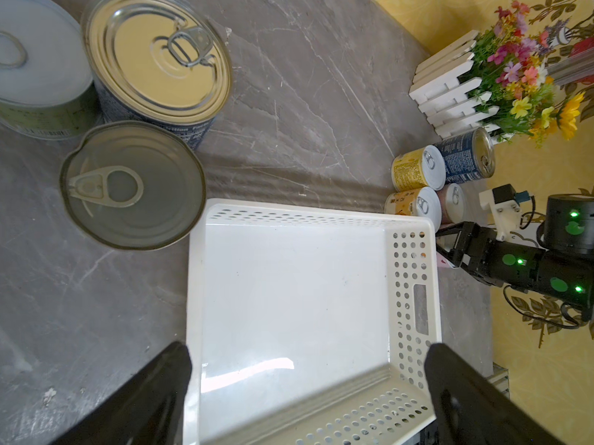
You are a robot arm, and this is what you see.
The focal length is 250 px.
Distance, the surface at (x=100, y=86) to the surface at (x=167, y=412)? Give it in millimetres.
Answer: ~168 mm
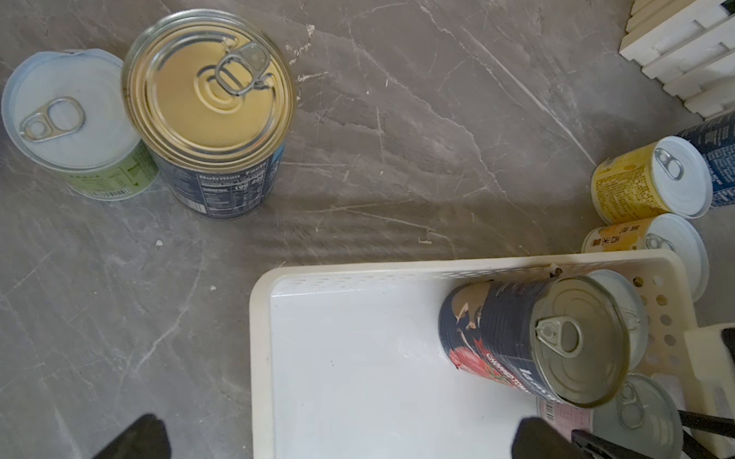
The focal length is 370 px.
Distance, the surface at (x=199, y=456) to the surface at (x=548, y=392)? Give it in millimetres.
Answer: ~232 mm
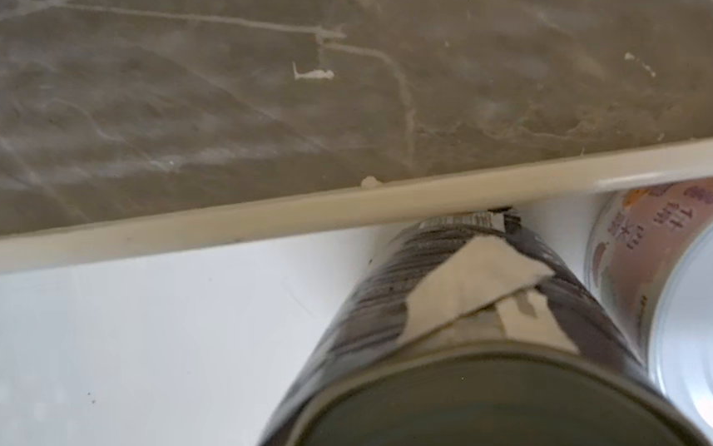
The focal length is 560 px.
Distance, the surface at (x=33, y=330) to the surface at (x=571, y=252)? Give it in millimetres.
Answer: ~183 mm
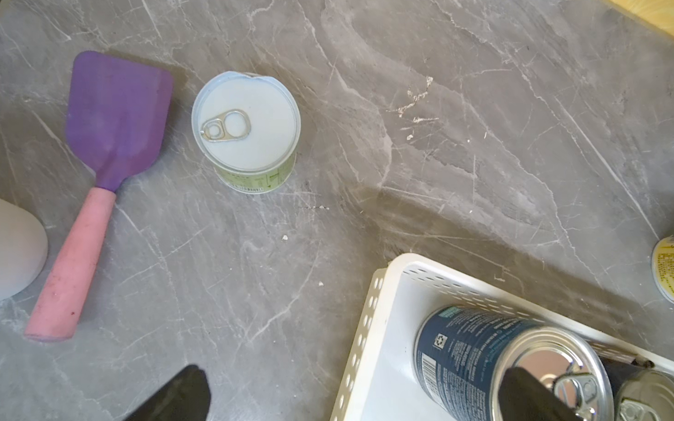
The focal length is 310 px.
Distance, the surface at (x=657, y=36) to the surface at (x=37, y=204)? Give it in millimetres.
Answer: ~744 mm
